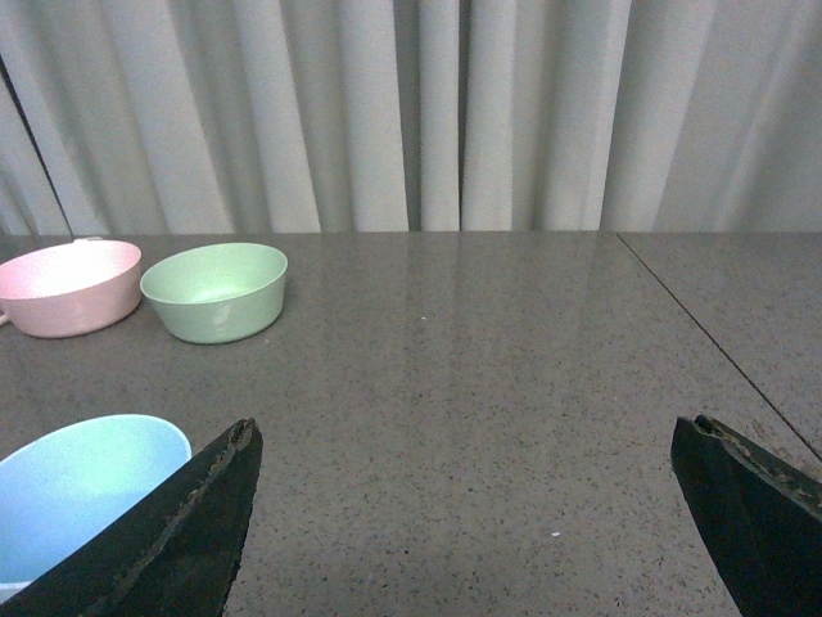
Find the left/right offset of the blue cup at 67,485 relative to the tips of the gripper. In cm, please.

Left by 15.3 cm.

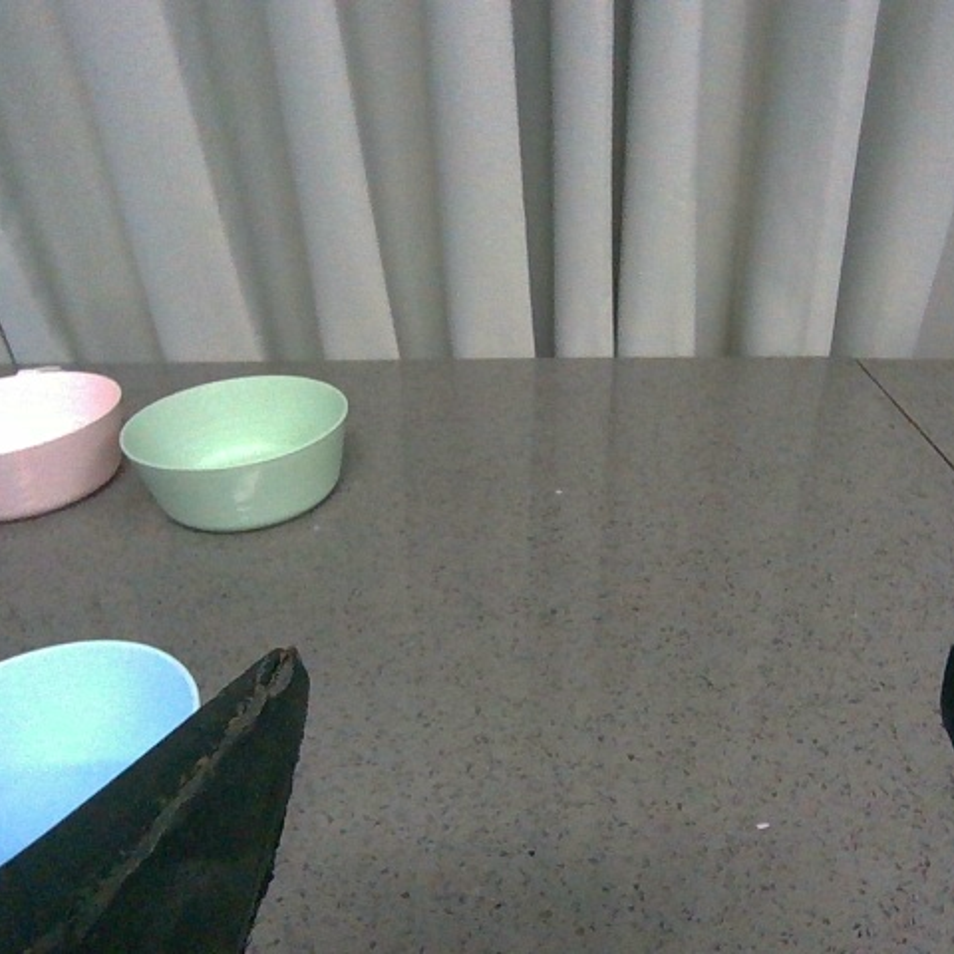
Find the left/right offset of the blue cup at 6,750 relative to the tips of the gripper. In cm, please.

Left by 15.4 cm.

